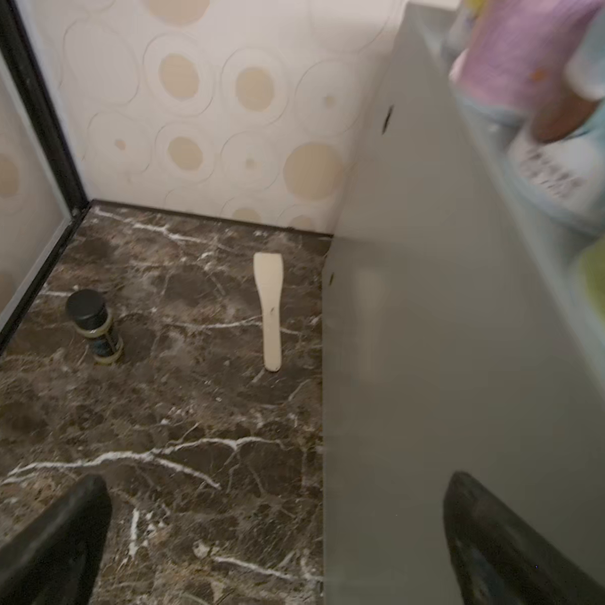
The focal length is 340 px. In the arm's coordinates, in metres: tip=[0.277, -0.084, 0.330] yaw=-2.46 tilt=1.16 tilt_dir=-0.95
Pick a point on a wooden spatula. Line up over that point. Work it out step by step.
Wooden spatula: pixel (268, 309)
Spot straight below the gripper: (226, 574)
Error right in the image ≈ 0.040 m
Error up in the image ≈ 0.311 m
Image right, in the arm's axes = (cos(yaw), sin(yaw)) = (cos(-2.46), sin(-2.46)) = (-0.777, -0.630)
Image up, in the arm's axes = (-sin(yaw), cos(yaw)) = (0.630, -0.777)
Move = error right × image right + error up × image up = 0.040 × (-0.777, -0.630) + 0.311 × (0.630, -0.777) = (0.165, -0.267) m
Goal = tip + move = (0.277, -0.084) + (0.165, -0.267) = (0.442, -0.351) m
Distance to move = √(0.165² + (-0.267)²) = 0.314 m
Lined up before moving (within 0.02 m)? 0.314 ≥ 0.02, so no
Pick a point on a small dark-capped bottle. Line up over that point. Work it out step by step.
Small dark-capped bottle: pixel (96, 326)
Spot straight below the gripper: (226, 574)
Error right in the image ≈ -0.169 m
Error up in the image ≈ 0.209 m
Image right, in the arm's axes = (cos(yaw), sin(yaw)) = (cos(-2.46), sin(-2.46)) = (-0.777, -0.630)
Image up, in the arm's axes = (-sin(yaw), cos(yaw)) = (0.630, -0.777)
Move = error right × image right + error up × image up = -0.169 × (-0.777, -0.630) + 0.209 × (0.630, -0.777) = (0.263, -0.056) m
Goal = tip + move = (0.277, -0.084) + (0.263, -0.056) = (0.540, -0.140) m
Distance to move = √(0.263² + (-0.056)²) = 0.269 m
Lined up before moving (within 0.02 m)? 0.269 ≥ 0.02, so no
